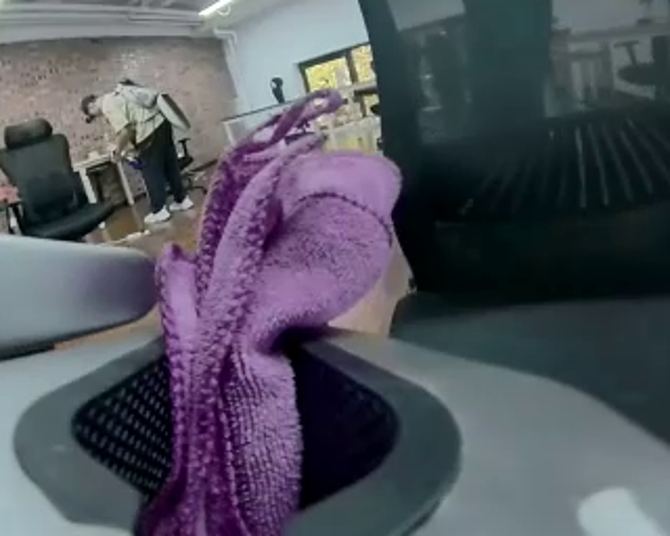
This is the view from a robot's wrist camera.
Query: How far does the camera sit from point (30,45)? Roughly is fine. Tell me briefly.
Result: Roughly 6 ft.
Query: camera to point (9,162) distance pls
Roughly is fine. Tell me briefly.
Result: Looks like 4 ft.
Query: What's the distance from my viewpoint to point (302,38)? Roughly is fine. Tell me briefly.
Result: It's about 14 ft away.
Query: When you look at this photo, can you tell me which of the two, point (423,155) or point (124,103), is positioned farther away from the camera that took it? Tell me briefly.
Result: The more distant is point (124,103).
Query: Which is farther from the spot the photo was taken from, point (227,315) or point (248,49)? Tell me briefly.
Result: Point (248,49) is the farther one.
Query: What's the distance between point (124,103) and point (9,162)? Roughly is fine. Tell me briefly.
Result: 4 ft or so.
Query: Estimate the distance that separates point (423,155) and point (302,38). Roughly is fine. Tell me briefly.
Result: Somewhere around 17 ft.
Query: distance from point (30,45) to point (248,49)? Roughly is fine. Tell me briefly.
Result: Approximately 12 ft.
